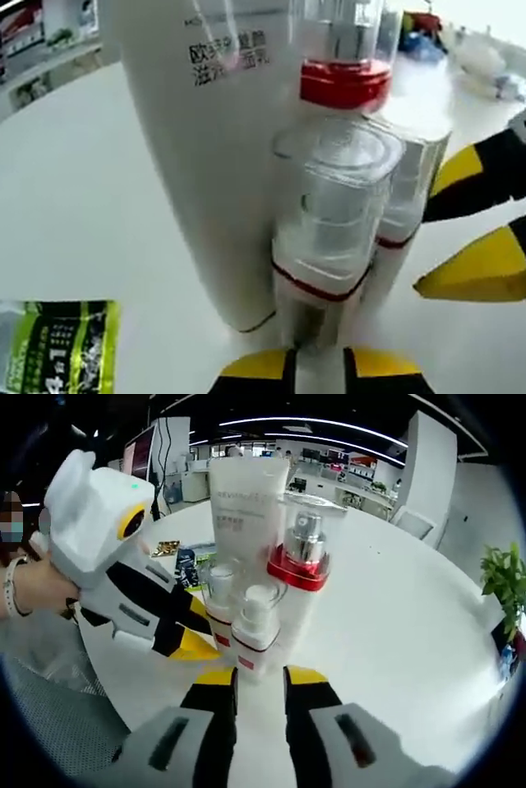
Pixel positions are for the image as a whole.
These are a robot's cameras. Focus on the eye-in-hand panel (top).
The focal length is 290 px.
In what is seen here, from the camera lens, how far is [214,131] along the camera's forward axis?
0.205ft

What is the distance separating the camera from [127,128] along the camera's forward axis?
0.37 metres

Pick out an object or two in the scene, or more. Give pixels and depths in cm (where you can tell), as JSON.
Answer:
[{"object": "red collar", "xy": [343, 87], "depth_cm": 8.5}, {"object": "tall white REVITALIFT tube", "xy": [204, 66], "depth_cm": 5.4}, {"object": "white round table", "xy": [49, 204]}]

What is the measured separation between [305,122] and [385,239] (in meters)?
0.05

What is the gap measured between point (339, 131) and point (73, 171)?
13.08 inches

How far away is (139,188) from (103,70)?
0.75 m

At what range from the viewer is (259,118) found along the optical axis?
7.1 cm

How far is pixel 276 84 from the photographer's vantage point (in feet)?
0.23

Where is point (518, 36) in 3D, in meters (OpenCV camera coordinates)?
(1.674, -1.211, 1.191)

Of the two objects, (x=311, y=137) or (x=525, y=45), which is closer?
(x=311, y=137)

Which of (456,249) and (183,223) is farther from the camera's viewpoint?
(456,249)

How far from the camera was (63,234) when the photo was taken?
22.0 centimetres

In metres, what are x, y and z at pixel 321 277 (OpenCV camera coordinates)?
(0.016, 0.022, 0.077)

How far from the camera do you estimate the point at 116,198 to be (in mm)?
252

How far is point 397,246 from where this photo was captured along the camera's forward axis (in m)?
0.10

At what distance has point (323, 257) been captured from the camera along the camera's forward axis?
7.7 centimetres
